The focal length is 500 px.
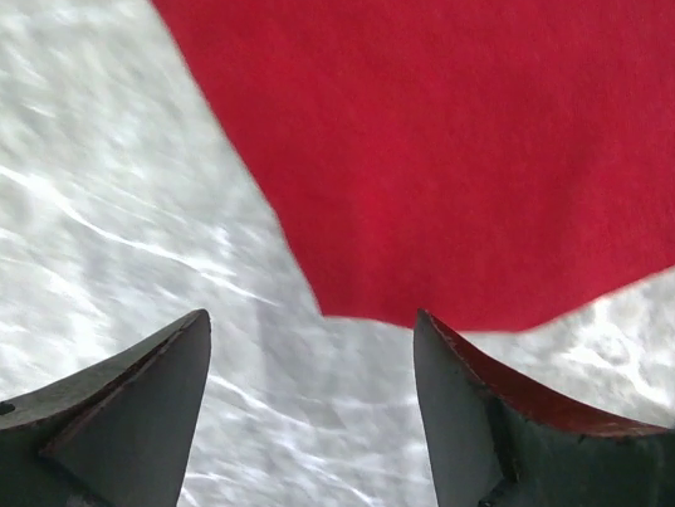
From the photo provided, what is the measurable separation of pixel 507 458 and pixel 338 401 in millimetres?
157

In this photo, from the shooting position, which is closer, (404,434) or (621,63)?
(621,63)

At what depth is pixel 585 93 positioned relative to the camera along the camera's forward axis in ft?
0.511

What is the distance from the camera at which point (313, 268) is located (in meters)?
0.184

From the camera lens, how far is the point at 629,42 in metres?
0.149

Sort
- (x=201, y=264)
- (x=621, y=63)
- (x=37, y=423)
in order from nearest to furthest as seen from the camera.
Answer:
(x=37, y=423) → (x=621, y=63) → (x=201, y=264)

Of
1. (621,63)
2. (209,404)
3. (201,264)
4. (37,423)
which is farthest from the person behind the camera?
(209,404)

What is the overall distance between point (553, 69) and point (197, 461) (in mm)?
225

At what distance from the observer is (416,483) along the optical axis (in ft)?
0.819

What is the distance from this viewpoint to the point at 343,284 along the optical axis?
186 millimetres

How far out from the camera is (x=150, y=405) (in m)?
0.099

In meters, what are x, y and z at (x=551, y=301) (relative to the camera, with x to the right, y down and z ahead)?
(0.084, 0.019, 0.194)

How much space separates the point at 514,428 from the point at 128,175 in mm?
147

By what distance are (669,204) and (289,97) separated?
0.447 ft

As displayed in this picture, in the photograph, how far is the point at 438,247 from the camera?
178 millimetres

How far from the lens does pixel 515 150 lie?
0.164m

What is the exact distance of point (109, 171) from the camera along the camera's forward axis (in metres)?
0.167

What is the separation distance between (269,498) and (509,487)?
0.707 feet

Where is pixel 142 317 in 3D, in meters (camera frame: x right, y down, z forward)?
(-0.078, 0.026, 0.197)

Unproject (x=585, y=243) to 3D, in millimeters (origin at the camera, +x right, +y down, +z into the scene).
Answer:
(90, -4, 181)

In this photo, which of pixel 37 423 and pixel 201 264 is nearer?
pixel 37 423

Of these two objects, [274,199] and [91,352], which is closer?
[274,199]

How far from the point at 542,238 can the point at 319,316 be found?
0.089 meters
